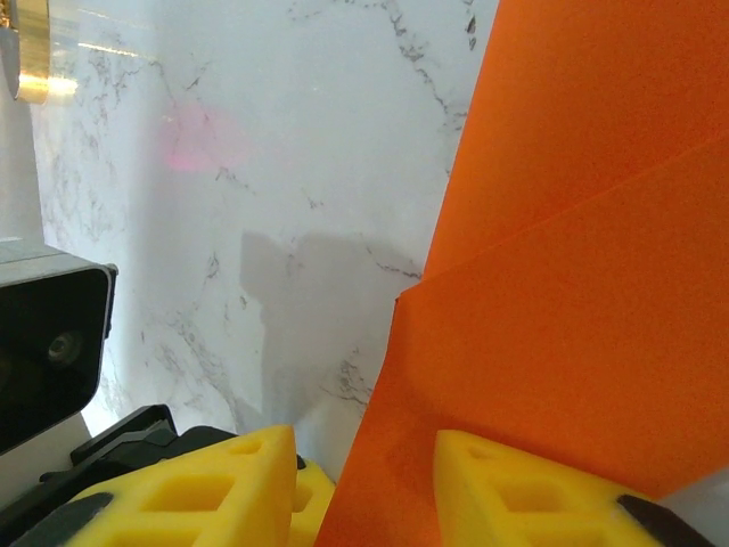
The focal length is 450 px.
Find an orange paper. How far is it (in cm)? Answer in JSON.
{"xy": [571, 347], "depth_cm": 6.9}
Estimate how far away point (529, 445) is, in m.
0.08
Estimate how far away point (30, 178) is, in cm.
54.3
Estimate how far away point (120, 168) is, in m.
0.26
